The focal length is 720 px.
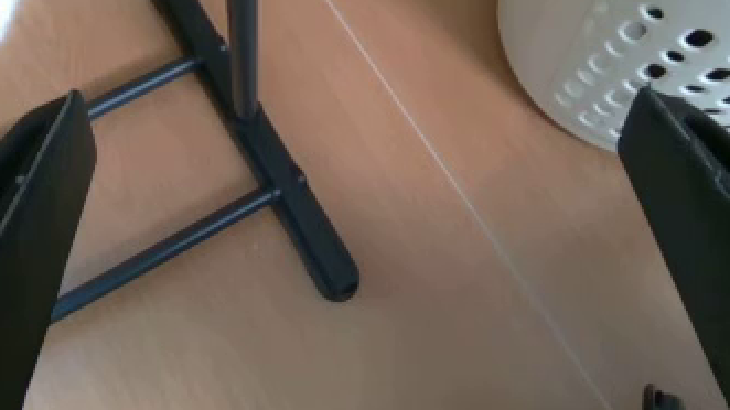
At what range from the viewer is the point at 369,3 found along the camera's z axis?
806mm

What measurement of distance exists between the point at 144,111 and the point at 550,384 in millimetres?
487

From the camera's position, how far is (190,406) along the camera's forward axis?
66.8cm

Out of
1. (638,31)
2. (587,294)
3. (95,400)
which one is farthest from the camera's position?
(587,294)

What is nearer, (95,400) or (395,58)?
(95,400)

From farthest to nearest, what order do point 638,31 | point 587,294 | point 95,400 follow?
1. point 587,294
2. point 95,400
3. point 638,31

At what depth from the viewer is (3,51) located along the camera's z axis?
731 mm

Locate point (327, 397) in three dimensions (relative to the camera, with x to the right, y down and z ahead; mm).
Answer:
(-36, 178, 688)

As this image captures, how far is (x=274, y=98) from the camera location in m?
0.760

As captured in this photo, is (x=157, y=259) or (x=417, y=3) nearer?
(x=157, y=259)

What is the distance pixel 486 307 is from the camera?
733 millimetres

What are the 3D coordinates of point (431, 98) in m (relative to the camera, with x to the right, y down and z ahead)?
(0.071, -0.117, 0.785)

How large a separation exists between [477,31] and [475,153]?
0.146 meters

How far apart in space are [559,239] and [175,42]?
0.454 meters

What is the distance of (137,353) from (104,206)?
148 millimetres

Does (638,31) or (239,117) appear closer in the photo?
(638,31)

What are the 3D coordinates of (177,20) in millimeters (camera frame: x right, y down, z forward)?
(-198, -195, 739)

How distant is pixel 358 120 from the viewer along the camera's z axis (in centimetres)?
76.7

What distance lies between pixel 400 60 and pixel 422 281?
0.795 ft

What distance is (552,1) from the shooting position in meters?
0.630

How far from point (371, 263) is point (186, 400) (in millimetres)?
217

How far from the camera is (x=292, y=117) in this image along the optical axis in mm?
756

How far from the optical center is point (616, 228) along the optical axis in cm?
77.5
